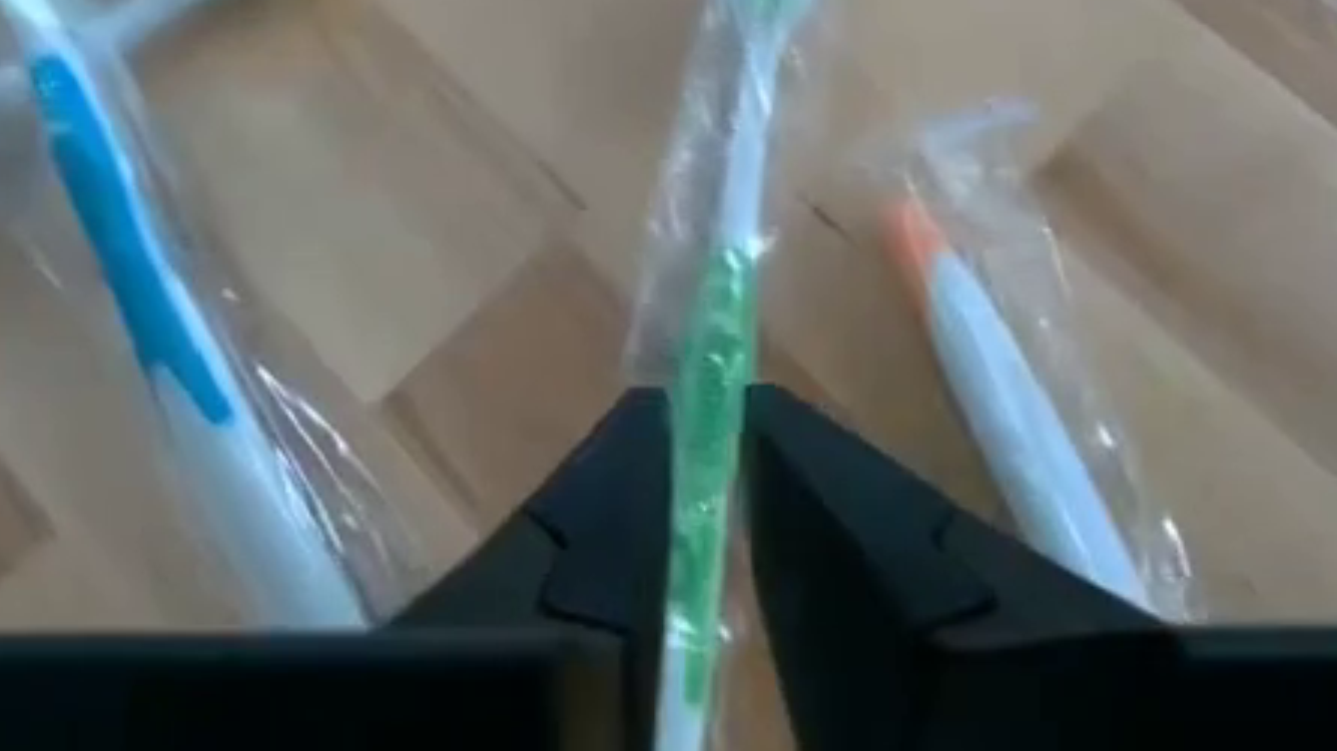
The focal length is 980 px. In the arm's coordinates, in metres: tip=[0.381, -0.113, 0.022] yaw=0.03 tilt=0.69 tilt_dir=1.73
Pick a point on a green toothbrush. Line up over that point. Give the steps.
Green toothbrush: at (713, 358)
Going straight down, the gripper lands at: (723, 450)
Gap right in the picture ≈ -0.001 m
Gap up in the picture ≈ 0.013 m
Picture right, in the arm's axes = (cos(yaw), sin(yaw)) = (cos(0.03), sin(0.03)) = (1.000, 0.030)
Picture up, in the arm's axes = (-sin(yaw), cos(yaw)) = (-0.030, 1.000)
Move = gap right × picture right + gap up × picture up = -0.001 × (1.000, 0.030) + 0.013 × (-0.030, 1.000) = (-0.001, 0.013) m
New position = tip + move = (0.381, -0.113) + (-0.001, 0.013) = (0.380, -0.100) m
Length of the move = √((-0.001)² + 0.013²) = 0.013 m
Lined up to begin with (within 0.02 m)? 0.013 < 0.02, so yes
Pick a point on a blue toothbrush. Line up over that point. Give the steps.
Blue toothbrush: at (100, 163)
Going straight down, the gripper lands at: (723, 450)
Gap right in the picture ≈ -0.085 m
Gap up in the picture ≈ 0.038 m
Picture right, in the arm's axes = (cos(yaw), sin(yaw)) = (cos(0.03), sin(0.03)) = (1.000, 0.030)
Picture up, in the arm's axes = (-sin(yaw), cos(yaw)) = (-0.030, 1.000)
Move = gap right × picture right + gap up × picture up = -0.085 × (1.000, 0.030) + 0.038 × (-0.030, 1.000) = (-0.086, 0.035) m
New position = tip + move = (0.381, -0.113) + (-0.086, 0.035) = (0.295, -0.078) m
Length of the move = √((-0.086)² + 0.035²) = 0.093 m
Lined up to begin with (within 0.02 m)? 0.093 ≥ 0.02, so no
